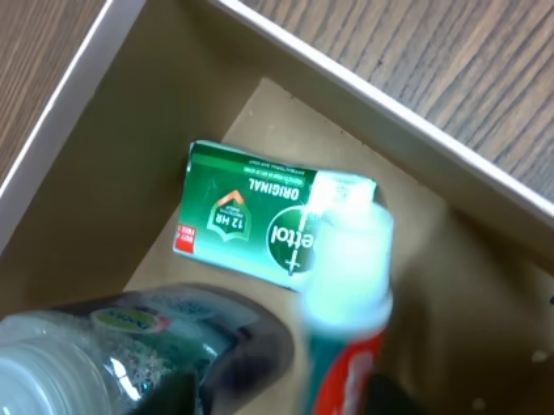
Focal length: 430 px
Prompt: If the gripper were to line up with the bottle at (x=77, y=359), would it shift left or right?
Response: Left

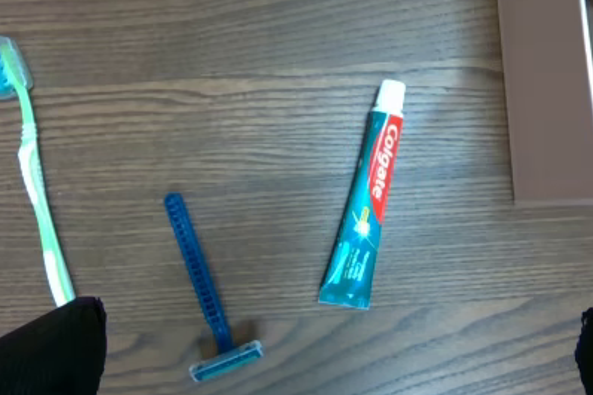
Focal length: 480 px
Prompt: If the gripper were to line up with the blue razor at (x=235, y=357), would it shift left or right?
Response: Left

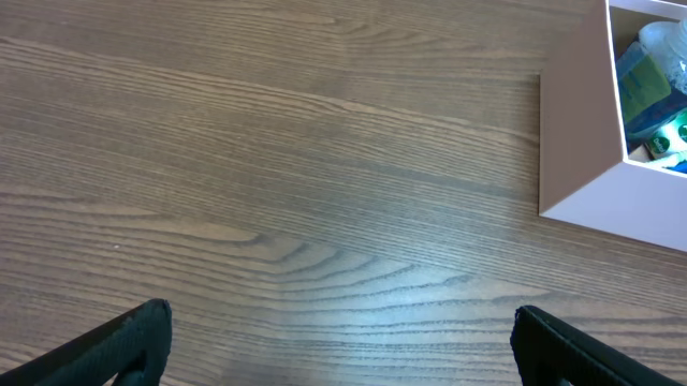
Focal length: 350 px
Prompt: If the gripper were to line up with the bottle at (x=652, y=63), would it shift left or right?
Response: Right

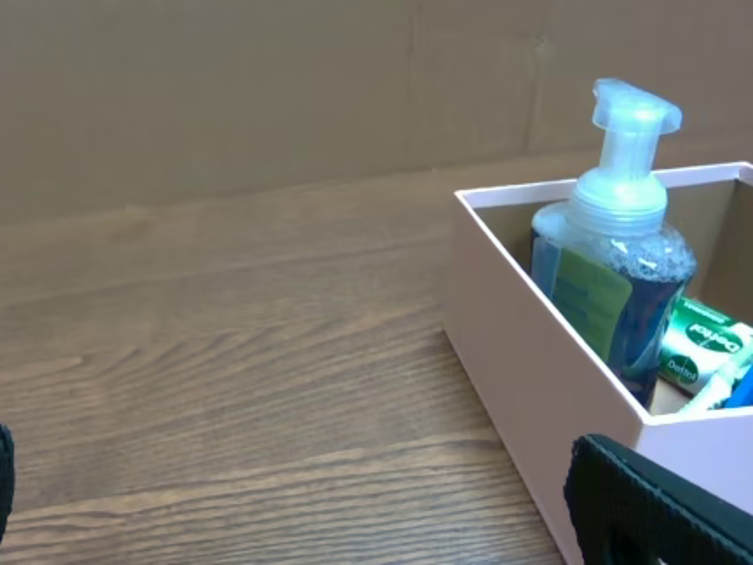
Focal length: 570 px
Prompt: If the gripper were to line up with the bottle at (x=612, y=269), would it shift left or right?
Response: Right

